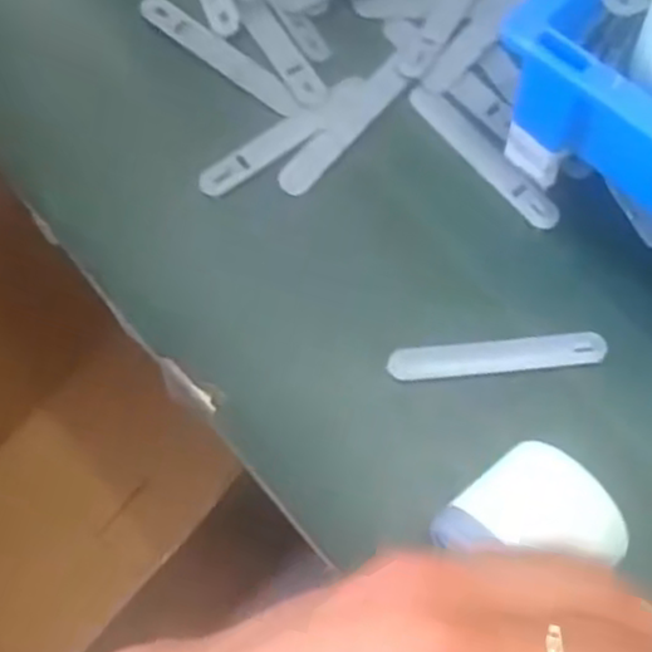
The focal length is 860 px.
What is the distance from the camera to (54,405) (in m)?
0.841

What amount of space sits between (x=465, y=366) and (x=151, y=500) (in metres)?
0.502

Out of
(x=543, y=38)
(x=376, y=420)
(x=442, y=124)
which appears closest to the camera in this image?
(x=543, y=38)

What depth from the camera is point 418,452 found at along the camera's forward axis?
0.362m

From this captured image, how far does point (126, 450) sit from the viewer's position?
0.895 meters

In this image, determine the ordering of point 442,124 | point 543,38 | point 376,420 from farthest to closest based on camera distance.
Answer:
1. point 442,124
2. point 376,420
3. point 543,38

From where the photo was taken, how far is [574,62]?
33.1 cm

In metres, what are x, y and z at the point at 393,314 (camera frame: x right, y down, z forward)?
(0.031, -0.005, 0.387)

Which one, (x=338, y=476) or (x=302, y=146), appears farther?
(x=302, y=146)

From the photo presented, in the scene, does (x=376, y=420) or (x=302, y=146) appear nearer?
(x=376, y=420)

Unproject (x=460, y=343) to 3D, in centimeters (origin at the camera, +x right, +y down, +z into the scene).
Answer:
(5.9, 0.8, 37.7)

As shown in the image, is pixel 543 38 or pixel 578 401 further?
pixel 578 401

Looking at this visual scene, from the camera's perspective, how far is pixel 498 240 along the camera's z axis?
1.297 ft

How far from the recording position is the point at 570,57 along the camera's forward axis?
13.03 inches

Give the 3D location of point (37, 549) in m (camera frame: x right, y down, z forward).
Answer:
(-0.284, 0.222, 0.864)

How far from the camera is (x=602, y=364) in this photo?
0.371m

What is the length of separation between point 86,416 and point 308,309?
1.740 ft

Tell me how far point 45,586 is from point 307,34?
655 millimetres

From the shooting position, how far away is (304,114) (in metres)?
0.422

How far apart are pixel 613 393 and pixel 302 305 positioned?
0.472 ft

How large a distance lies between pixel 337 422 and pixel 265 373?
3.9 centimetres

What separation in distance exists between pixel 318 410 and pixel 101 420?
548 mm

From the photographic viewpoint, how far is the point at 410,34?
0.433 meters
